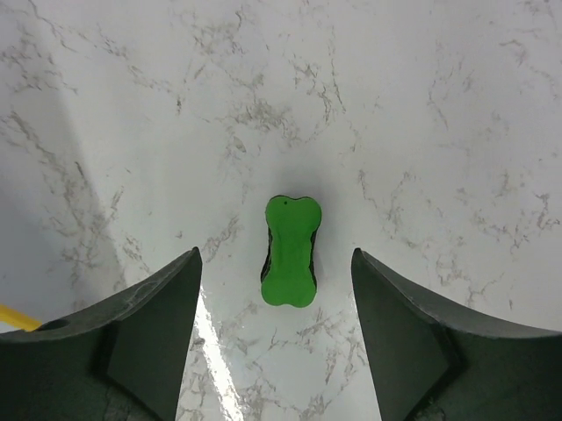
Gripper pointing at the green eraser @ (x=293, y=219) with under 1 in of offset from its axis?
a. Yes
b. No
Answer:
b. No
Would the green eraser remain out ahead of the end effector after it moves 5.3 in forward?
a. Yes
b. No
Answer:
b. No
